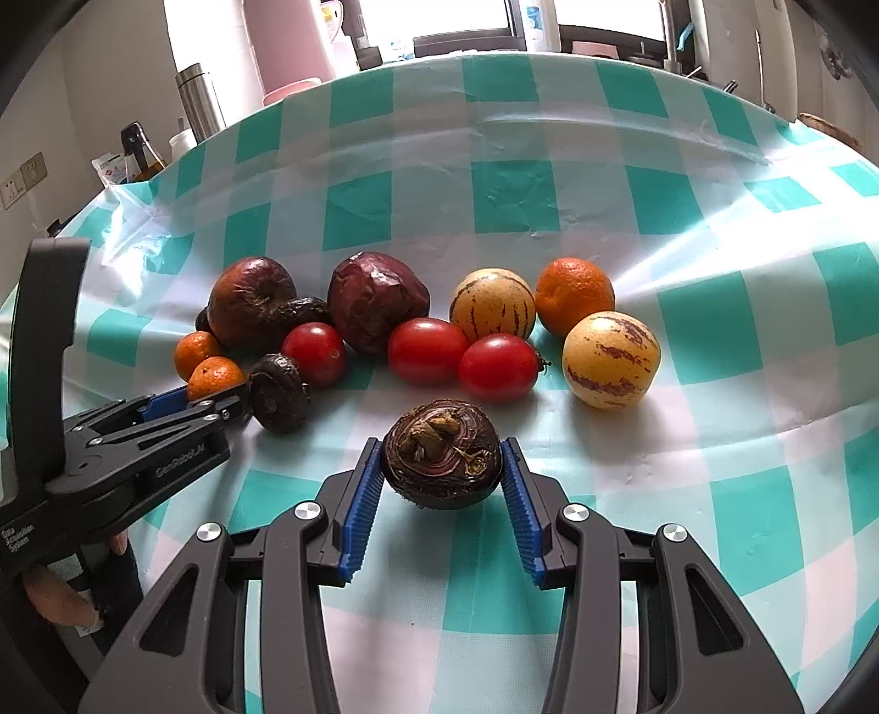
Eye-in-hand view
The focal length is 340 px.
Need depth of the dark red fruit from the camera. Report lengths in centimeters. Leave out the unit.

16.1

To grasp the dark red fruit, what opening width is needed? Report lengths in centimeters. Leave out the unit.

5.2

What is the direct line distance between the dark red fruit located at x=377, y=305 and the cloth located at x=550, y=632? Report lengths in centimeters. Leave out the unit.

16.1

